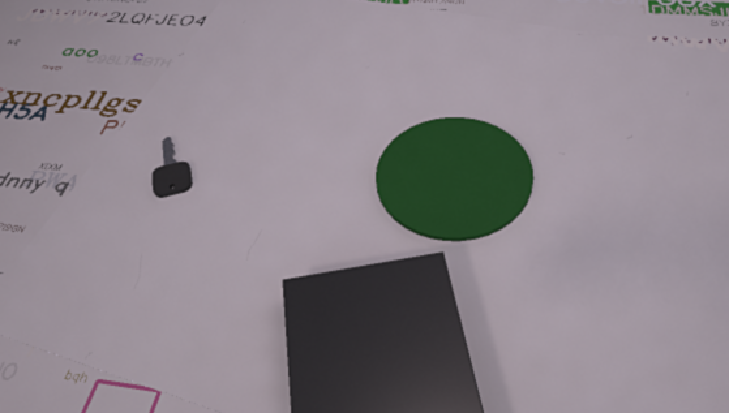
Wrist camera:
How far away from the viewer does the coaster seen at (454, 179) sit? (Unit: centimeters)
That's 41.8 cm.
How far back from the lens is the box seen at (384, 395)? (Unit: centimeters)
Maybe 31.9 cm.
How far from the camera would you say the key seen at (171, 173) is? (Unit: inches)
I'd estimate 17.6 in.
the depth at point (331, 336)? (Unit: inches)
13.4 in from the camera.
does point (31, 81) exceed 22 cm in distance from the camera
yes
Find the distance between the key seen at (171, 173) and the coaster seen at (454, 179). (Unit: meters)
It's about 0.191 m.
